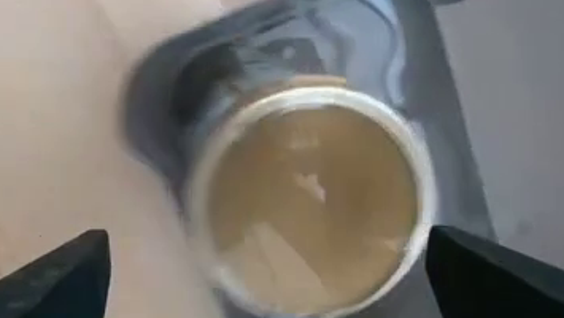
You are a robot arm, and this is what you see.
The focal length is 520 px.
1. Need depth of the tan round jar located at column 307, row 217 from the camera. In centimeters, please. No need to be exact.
Roughly 13 cm.
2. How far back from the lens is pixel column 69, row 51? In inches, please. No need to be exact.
Roughly 8 in.
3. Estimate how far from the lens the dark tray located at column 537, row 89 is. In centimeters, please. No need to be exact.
Roughly 25 cm.
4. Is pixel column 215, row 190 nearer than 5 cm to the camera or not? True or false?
False.
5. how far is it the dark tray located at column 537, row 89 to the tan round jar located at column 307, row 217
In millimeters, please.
Roughly 172 mm.
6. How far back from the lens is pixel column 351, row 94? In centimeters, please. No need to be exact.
Roughly 12 cm.
